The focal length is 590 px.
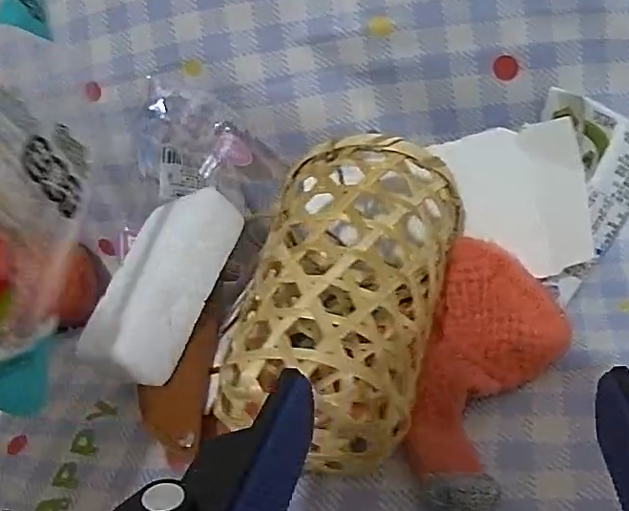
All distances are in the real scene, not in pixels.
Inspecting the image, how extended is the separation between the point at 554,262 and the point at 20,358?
23.6cm

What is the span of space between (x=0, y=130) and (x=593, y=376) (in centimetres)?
27.0

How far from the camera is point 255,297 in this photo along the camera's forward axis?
22.4 centimetres

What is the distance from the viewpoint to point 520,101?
0.311 m

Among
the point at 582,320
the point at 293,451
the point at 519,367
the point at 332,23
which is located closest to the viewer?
the point at 293,451

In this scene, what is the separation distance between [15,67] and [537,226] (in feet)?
1.107

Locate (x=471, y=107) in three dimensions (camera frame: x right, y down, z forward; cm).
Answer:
(8.7, -8.4, 31.9)

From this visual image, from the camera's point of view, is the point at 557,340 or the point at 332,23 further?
the point at 332,23

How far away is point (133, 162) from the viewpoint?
14.10 inches

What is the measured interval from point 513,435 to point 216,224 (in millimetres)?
169

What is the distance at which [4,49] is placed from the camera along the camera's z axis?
1.117ft

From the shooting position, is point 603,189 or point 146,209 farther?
point 146,209

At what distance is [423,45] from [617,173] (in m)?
0.128

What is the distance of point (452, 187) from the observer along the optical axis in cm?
26.6

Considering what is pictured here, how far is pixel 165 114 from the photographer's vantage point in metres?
0.336

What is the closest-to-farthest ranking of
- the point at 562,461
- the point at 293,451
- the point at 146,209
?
the point at 293,451
the point at 562,461
the point at 146,209

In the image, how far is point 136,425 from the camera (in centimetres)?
28.7

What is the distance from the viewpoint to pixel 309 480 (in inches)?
9.12

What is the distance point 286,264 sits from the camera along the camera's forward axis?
0.730ft

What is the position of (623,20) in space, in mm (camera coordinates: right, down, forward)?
(166, -132, 274)

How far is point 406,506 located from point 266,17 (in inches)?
10.13

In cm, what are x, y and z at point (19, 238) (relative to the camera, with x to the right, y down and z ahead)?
(-10.7, -0.5, 19.2)

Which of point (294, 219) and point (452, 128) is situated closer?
point (294, 219)
